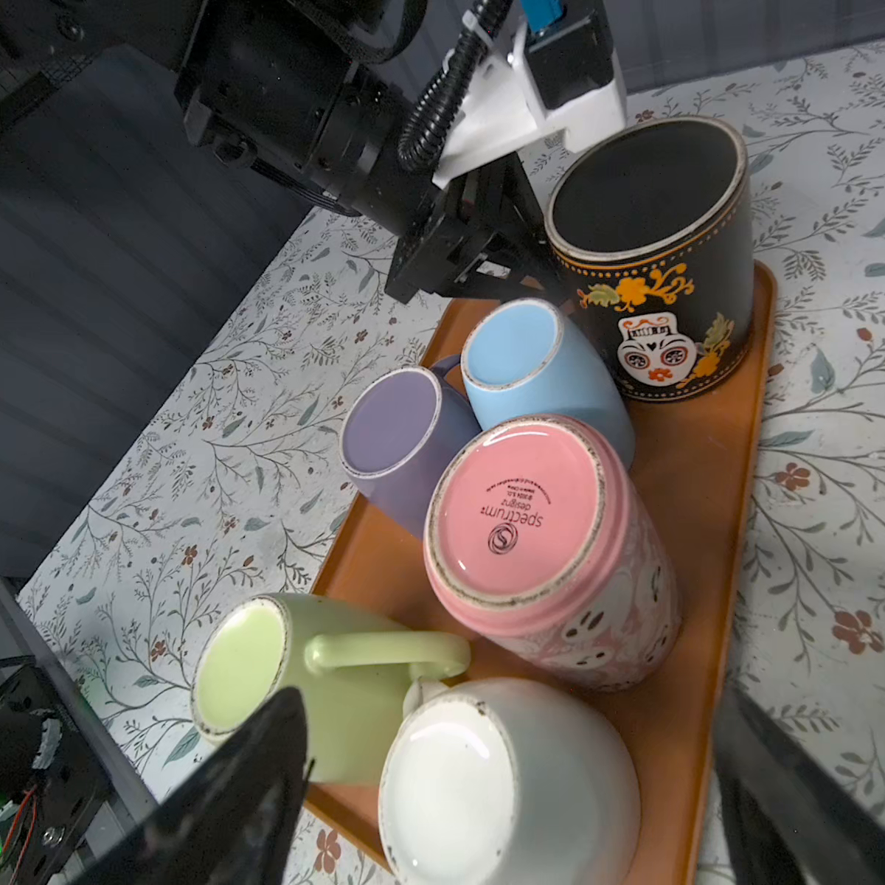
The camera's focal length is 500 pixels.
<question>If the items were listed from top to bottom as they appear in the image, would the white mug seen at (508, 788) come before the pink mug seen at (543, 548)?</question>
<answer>no</answer>
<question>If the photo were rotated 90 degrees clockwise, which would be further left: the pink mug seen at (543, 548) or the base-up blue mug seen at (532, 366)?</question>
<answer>the pink mug</answer>
